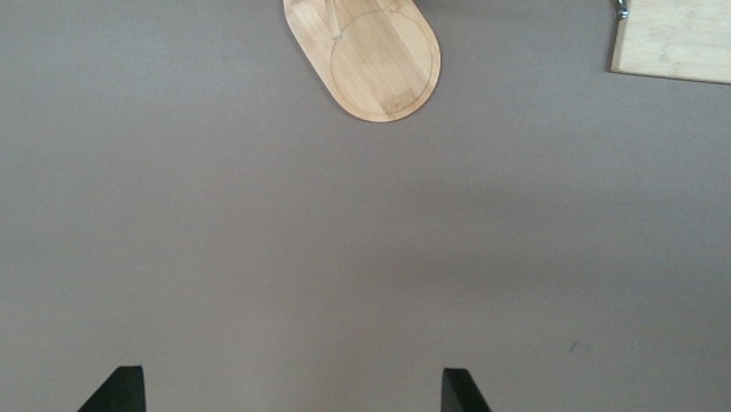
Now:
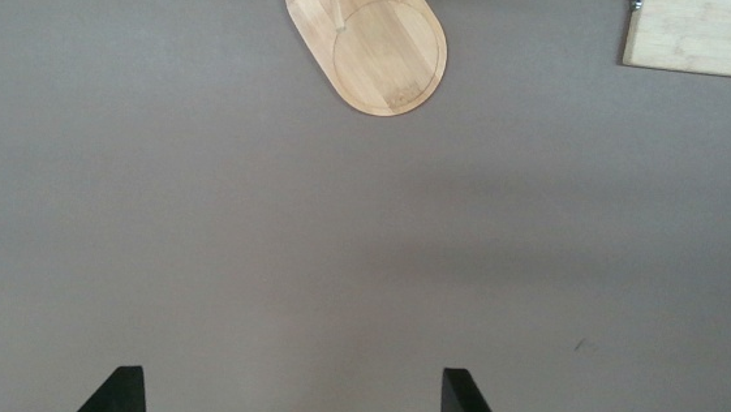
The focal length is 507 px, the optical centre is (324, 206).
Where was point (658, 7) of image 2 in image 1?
[644, 16]
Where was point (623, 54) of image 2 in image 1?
[611, 61]
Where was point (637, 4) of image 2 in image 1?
[624, 13]
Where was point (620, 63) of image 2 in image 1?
[609, 70]
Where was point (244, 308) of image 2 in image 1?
[244, 311]
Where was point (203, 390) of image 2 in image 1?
[204, 392]
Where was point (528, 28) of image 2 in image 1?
[519, 36]
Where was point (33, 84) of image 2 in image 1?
[39, 92]
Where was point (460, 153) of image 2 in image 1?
[455, 157]
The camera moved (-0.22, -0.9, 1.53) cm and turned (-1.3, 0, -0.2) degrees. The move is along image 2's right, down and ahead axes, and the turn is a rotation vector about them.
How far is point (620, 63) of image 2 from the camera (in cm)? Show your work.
In image 1: (609, 70)
Lens distortion: small
With the camera's turn undone = (609, 70) rotated by (1.3, 0, 0.2) degrees = (611, 59)
Shift in x = 611 − 620 = -9 px, too small to triangulate
Depth by eye ≈ 58.3 cm
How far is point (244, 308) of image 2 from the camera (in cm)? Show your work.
In image 1: (244, 311)
Lens distortion: small
With the camera's turn undone = (244, 311) rotated by (1.3, 0, 0.2) degrees = (244, 299)
Shift in y = 299 − 308 = -9 px, too small to triangulate
Depth by eye ≈ 65.2 cm
